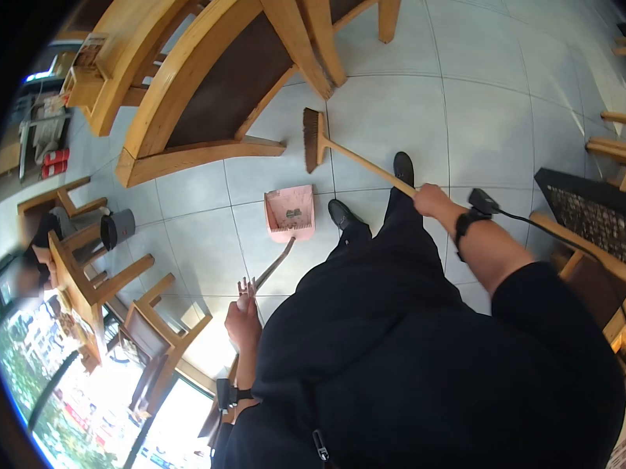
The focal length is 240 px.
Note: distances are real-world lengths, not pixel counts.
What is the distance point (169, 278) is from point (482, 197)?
76.86 inches

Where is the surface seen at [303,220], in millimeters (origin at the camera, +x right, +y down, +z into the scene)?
(-48, -72, 1250)

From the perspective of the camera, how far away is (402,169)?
108.6cm

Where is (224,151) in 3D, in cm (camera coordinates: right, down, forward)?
(-27.2, -25.2, 66.5)

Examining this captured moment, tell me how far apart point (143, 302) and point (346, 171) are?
152.8 centimetres

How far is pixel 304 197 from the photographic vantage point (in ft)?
3.975

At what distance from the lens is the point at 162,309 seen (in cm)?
188.6

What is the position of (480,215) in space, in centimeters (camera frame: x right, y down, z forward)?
(28.0, -3.8, 33.3)

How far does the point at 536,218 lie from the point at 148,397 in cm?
269.2

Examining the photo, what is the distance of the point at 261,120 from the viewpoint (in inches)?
45.12

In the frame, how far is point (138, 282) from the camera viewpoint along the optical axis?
1.688 m

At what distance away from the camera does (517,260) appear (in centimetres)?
22.6

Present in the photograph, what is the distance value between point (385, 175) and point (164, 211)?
149.9 cm

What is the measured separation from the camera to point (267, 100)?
0.679 metres

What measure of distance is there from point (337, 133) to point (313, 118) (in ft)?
0.490

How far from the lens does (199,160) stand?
527 mm

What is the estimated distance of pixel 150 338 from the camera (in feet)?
4.429
